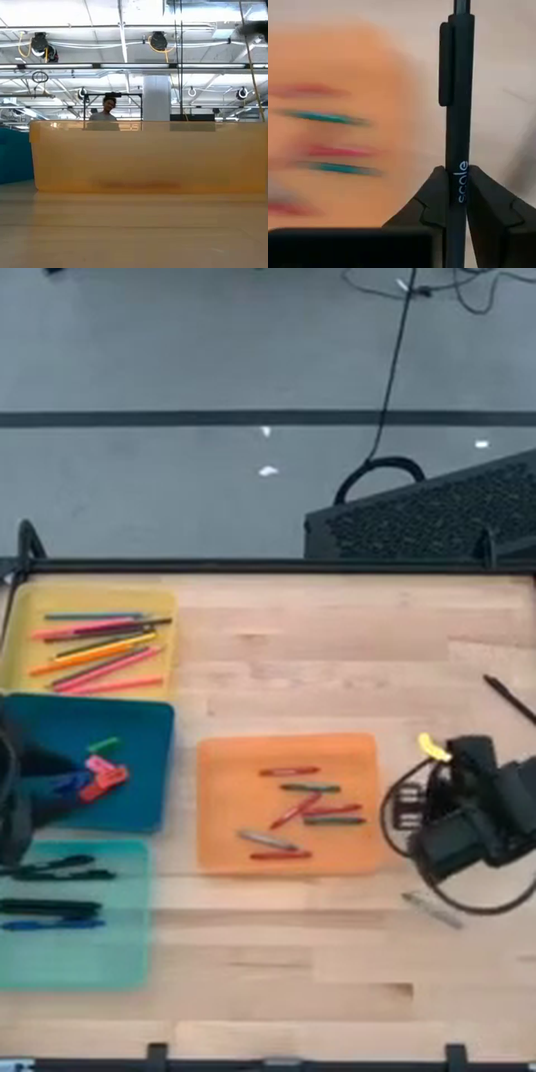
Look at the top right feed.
How far does the surface at (272,53) lie from the point of view of this shot?

0.288 metres

Which is more close to camera, the black pen at pixel (458,111) or the surface at (534,76)?

The black pen at pixel (458,111)

What depth does the camera see the surface at (356,99) at?

0.250 metres

what is distance of the clip at pixel (445,65) to the camera

0.086 metres

Can you tell how far the surface at (315,95) is from the camera?

0.265 metres

How far is the clip at pixel (445,65) away from the black pen at pixel (458,111)?

0.017 metres

